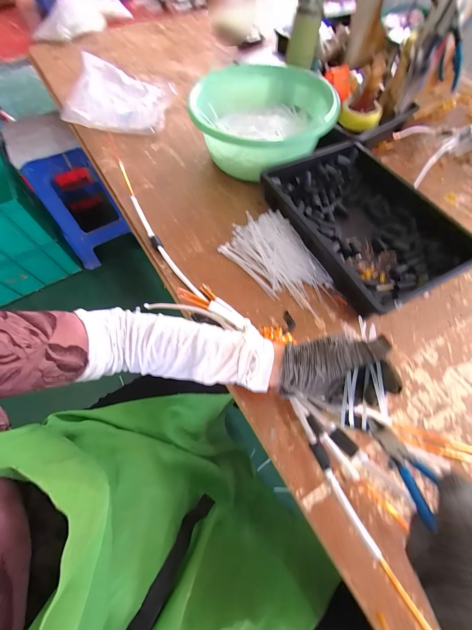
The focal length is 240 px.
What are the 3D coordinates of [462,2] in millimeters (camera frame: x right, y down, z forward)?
(479, -661, 518)

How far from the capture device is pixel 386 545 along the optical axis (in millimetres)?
288

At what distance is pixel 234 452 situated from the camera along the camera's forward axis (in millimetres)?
587

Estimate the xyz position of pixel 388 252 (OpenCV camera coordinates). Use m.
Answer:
(0.292, -0.119, 0.468)

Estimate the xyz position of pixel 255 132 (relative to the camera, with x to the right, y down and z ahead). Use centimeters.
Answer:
(4.4, -41.8, 55.9)

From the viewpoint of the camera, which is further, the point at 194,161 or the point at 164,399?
the point at 194,161

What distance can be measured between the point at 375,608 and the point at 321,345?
28.4cm

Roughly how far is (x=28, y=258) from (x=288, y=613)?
4.983ft

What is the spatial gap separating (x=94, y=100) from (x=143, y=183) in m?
0.267

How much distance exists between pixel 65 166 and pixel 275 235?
1.001 m

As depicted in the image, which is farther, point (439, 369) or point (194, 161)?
point (194, 161)

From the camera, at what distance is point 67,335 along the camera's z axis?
9.78 inches

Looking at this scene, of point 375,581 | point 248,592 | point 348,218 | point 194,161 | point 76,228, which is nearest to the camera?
point 375,581

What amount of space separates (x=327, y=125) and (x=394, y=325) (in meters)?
0.404

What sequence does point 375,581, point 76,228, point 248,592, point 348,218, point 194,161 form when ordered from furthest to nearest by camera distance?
point 76,228 → point 194,161 → point 348,218 → point 248,592 → point 375,581

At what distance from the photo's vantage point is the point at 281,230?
47.3 cm

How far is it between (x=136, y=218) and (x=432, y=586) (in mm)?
612

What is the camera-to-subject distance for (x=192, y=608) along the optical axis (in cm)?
33.3

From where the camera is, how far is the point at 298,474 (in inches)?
12.48

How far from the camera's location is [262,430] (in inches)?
13.42

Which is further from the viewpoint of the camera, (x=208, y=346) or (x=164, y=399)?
(x=164, y=399)

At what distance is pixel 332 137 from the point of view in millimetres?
533

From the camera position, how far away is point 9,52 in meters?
0.871
